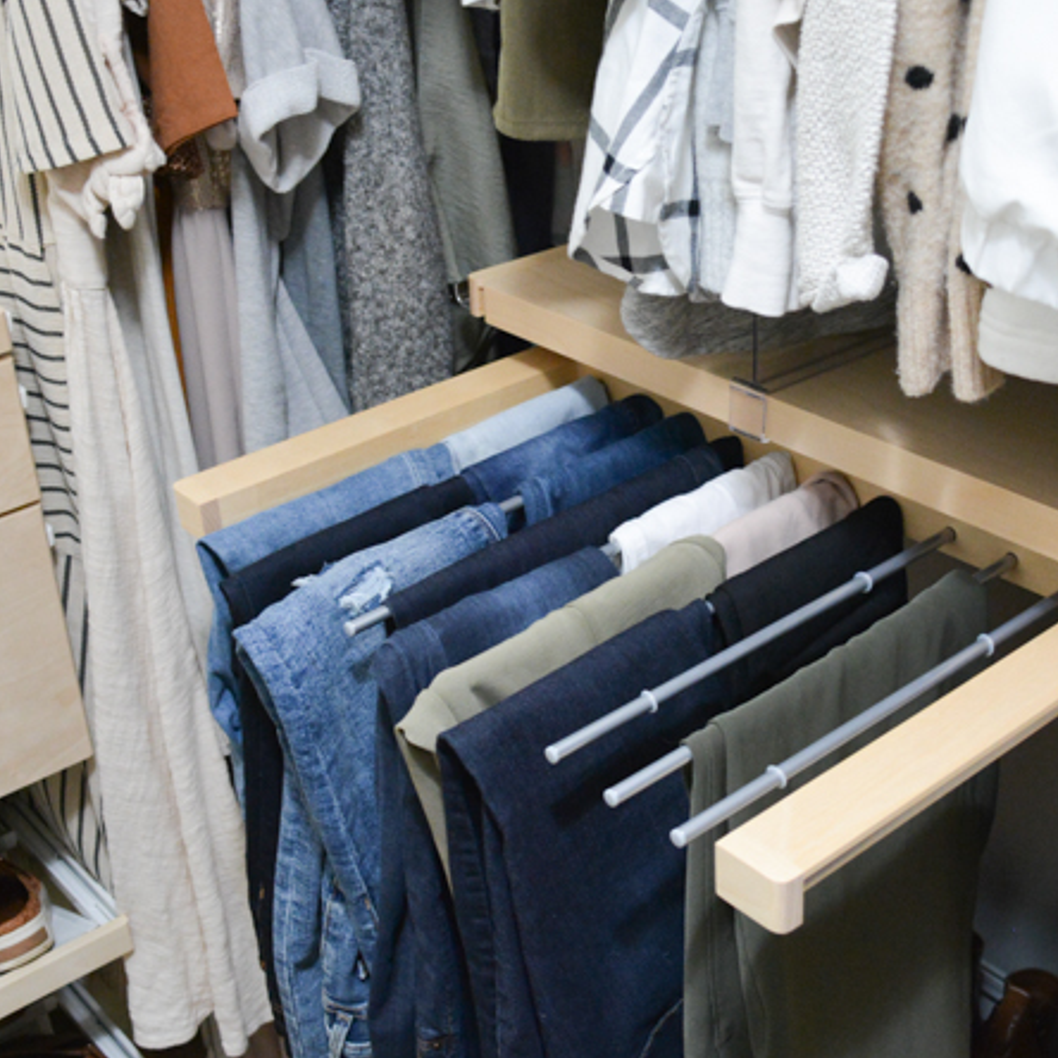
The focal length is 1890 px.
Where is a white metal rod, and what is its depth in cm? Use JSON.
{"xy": [747, 649], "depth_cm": 139.1}
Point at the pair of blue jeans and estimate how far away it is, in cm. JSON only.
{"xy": [618, 909], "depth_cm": 141.8}
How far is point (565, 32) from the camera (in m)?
1.432
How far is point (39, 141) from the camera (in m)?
1.651
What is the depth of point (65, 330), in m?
1.765
